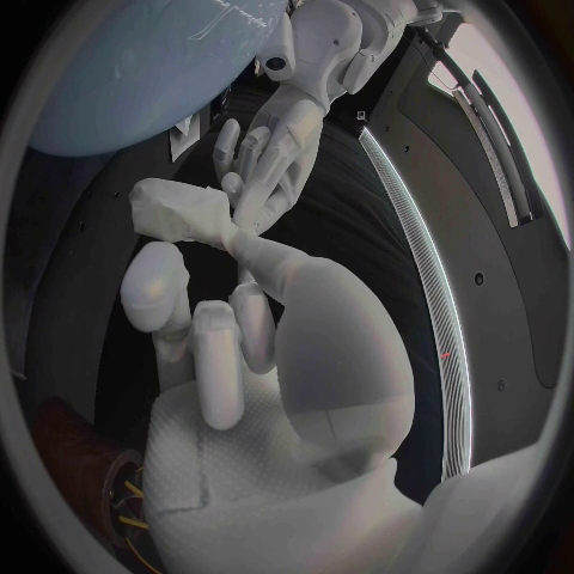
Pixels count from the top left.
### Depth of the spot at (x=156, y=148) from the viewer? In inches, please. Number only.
7

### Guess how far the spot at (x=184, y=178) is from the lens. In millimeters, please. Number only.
648

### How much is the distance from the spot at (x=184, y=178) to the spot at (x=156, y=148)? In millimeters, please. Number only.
589

